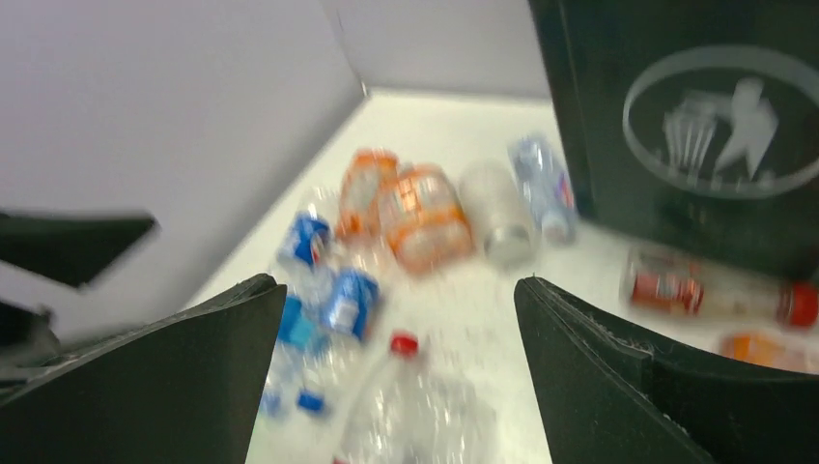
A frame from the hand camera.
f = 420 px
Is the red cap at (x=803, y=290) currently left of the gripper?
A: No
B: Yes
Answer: A
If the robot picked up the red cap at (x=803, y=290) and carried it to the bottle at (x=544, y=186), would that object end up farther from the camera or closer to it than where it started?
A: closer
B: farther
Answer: B
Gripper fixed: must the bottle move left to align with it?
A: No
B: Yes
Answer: B
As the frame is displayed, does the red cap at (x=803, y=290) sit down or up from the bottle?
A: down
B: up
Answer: A
